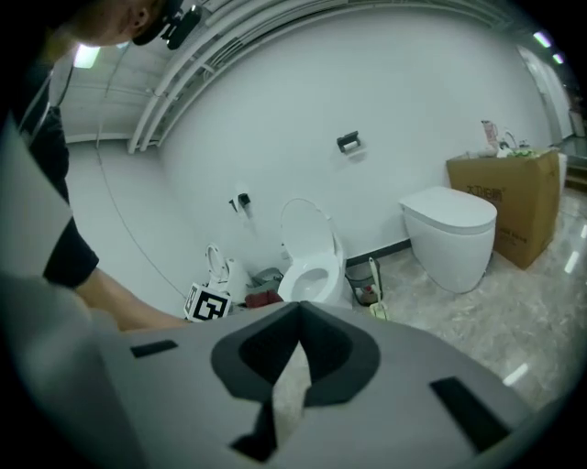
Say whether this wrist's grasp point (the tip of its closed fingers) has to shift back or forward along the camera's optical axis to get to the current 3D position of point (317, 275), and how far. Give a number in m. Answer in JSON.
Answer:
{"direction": "forward", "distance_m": 0.796}

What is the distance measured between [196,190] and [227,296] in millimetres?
1809

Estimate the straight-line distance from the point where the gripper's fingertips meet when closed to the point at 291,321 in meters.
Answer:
0.02

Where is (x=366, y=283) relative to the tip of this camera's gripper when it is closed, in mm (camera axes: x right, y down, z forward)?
(413, 246, 651)

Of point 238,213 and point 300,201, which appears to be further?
point 238,213

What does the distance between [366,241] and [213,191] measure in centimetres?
172.9

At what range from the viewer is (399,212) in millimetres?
1061

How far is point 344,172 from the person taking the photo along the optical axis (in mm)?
1069

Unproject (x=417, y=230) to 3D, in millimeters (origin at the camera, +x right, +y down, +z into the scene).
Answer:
(808, -24, 769)

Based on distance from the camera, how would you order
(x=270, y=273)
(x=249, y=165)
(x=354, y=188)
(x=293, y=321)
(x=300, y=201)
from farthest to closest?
(x=270, y=273)
(x=249, y=165)
(x=354, y=188)
(x=300, y=201)
(x=293, y=321)

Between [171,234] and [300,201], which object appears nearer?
[300,201]

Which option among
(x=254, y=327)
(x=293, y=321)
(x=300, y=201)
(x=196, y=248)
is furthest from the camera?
(x=196, y=248)

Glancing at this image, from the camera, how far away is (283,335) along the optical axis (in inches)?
3.25

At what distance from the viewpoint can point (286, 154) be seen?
3.666 feet

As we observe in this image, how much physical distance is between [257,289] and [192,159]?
170.2 cm

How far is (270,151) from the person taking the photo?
1.14 m

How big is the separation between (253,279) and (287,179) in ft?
3.49

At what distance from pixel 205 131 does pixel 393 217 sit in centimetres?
214.8

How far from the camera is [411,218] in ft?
2.65

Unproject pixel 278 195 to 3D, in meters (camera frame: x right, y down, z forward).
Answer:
(-0.193, -0.362, 1.266)

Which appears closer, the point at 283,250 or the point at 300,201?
the point at 300,201

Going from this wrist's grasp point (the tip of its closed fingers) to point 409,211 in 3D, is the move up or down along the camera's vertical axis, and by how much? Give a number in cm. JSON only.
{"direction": "up", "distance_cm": 20.9}

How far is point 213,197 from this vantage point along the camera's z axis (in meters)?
1.44

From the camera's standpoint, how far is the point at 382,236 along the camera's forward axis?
1175 mm

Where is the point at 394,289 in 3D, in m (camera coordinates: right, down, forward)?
(0.686, 0.402, 0.834)

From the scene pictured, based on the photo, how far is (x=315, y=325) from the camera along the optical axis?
0.274ft

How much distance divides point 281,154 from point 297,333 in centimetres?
130.7
